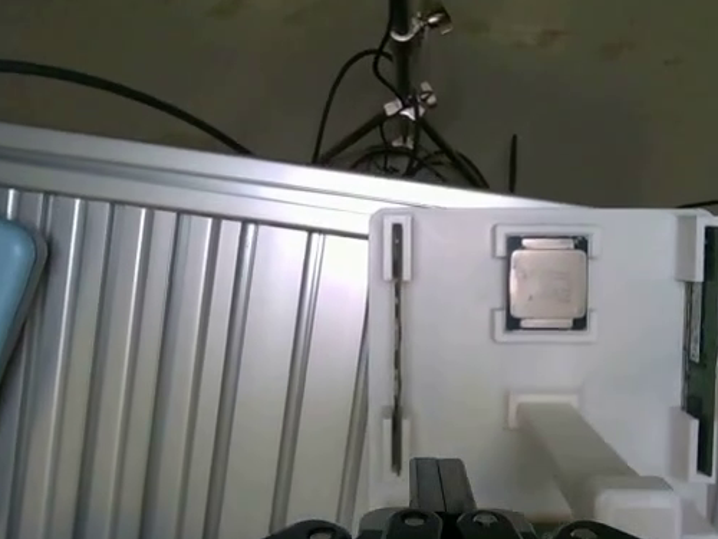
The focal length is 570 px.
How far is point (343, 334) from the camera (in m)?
0.33
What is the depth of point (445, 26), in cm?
50.5
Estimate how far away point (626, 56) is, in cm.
117.7
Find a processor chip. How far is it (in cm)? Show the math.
Location: (549, 266)
Opposite edges: (547, 237), (547, 328)
Size in the image = 328 - 237 = 91 px
True size ≈ 5.0 cm
Distance from the camera = focal length × true size / size in the image = 570 × 5.0 / 91 = 31.3 cm
